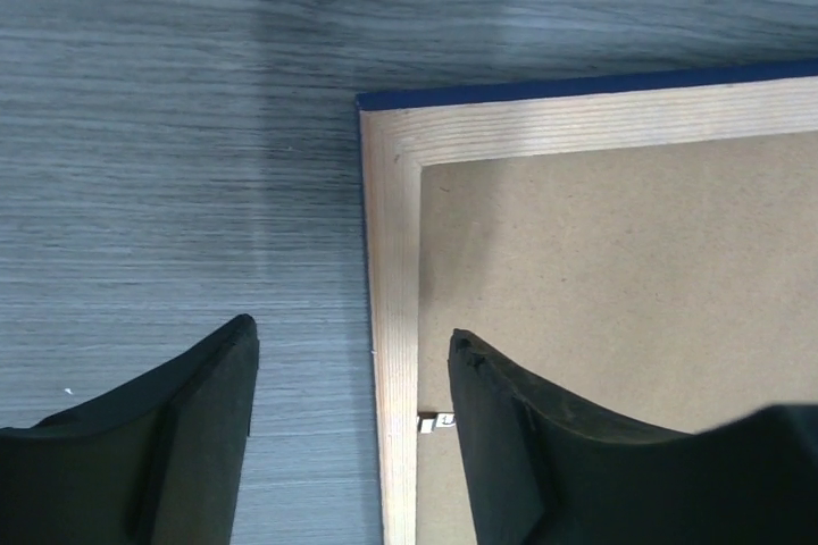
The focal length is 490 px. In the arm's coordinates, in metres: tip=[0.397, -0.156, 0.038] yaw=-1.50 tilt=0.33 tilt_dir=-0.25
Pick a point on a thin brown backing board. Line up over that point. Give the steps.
Thin brown backing board: at (640, 263)
Spot straight below the gripper: (347, 290)
Offset right in the image ≈ 0.103 m
Offset up in the image ≈ 0.008 m
Image right, in the arm's axes = (cos(yaw), sin(yaw)) = (cos(-1.50), sin(-1.50)) = (0.071, -0.997)
Image up, in the arm's axes = (-sin(yaw), cos(yaw)) = (0.997, 0.071)
Move = offset right * image right + offset up * image up = 0.103 * (0.071, -0.997) + 0.008 * (0.997, 0.071) = (0.015, -0.102) m
New position = tip + move = (0.397, -0.156) + (0.015, -0.102) = (0.412, -0.258) m
Length of the move = sqrt(0.015^2 + (-0.102)^2) = 0.103 m
Lined up before moving (within 0.02 m)? 0.103 >= 0.02, so no
